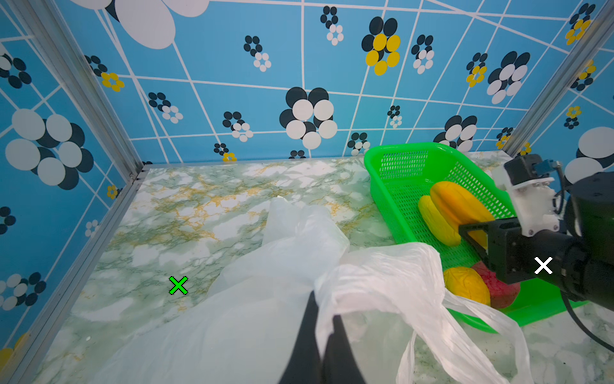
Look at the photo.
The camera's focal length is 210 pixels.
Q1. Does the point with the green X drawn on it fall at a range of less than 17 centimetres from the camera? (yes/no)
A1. no

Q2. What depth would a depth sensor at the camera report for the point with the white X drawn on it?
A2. That's 24.0 centimetres.

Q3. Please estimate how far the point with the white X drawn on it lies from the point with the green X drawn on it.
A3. Approximately 50.5 centimetres.

